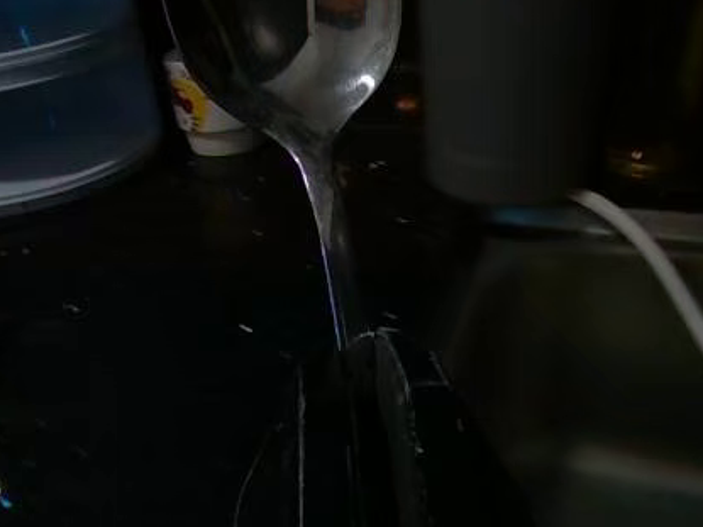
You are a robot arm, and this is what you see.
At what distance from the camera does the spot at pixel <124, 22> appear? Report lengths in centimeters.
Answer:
The spot at pixel <124, 22> sits about 54.8 cm away.
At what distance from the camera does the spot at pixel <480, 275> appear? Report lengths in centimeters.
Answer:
The spot at pixel <480, 275> sits about 43.4 cm away.
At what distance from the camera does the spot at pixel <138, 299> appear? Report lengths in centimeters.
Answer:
The spot at pixel <138, 299> sits about 39.1 cm away.
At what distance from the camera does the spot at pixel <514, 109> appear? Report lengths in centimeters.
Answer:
The spot at pixel <514, 109> sits about 42.7 cm away.
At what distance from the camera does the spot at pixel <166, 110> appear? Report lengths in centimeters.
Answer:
The spot at pixel <166, 110> sits about 62.3 cm away.
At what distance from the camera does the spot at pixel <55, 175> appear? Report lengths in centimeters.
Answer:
The spot at pixel <55, 175> sits about 52.7 cm away.
